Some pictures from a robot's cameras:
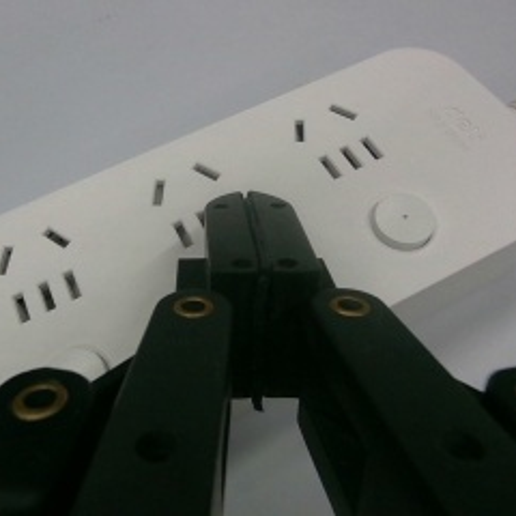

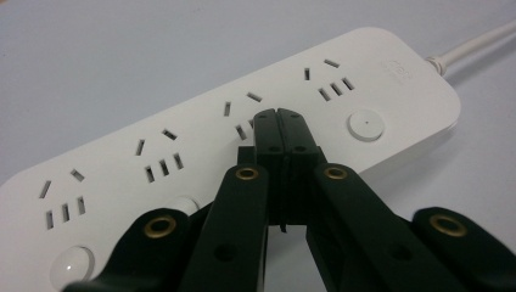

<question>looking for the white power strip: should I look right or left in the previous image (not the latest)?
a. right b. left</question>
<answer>b</answer>
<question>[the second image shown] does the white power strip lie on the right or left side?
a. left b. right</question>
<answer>a</answer>
